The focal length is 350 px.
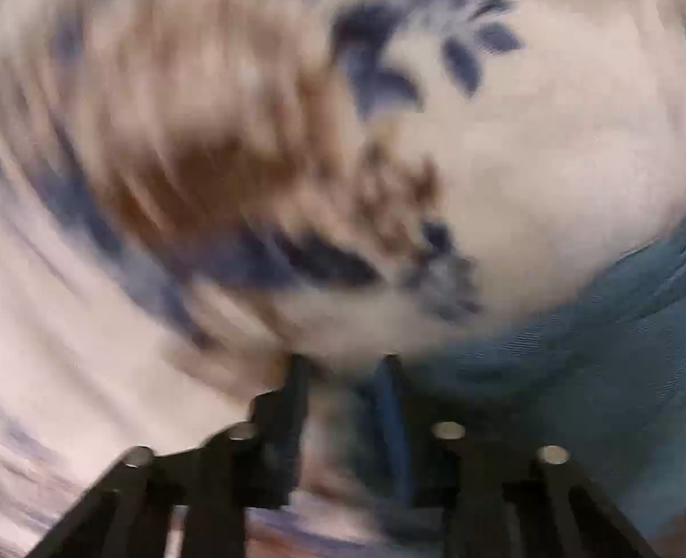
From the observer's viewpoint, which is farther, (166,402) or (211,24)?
(166,402)

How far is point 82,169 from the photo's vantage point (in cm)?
9.0

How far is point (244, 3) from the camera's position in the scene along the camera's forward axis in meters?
0.075

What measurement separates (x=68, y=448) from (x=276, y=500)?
0.170 m

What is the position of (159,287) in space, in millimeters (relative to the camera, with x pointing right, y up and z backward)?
(-63, -3, -108)

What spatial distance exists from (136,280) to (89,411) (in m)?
0.085

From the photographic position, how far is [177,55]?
0.079 m

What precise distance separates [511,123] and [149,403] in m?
0.169

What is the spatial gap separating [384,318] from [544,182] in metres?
0.068

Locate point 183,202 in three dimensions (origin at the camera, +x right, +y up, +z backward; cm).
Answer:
(-4.9, 2.3, -9.8)

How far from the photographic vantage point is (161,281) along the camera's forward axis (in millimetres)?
107

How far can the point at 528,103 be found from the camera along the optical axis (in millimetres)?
86

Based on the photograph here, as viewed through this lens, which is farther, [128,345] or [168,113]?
[128,345]

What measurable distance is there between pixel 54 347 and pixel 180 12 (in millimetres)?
143

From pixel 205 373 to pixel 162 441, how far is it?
0.050m

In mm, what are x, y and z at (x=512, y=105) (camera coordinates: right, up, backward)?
(51, 52, -87)

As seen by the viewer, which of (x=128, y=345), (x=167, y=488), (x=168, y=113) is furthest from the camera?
(x=128, y=345)

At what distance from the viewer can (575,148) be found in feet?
0.292

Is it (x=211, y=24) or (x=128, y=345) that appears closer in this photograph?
(x=211, y=24)

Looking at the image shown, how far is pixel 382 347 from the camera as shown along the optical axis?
0.113 meters

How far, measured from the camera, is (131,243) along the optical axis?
0.102m

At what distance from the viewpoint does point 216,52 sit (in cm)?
8.0

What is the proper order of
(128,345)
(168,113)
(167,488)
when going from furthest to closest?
1. (128,345)
2. (168,113)
3. (167,488)
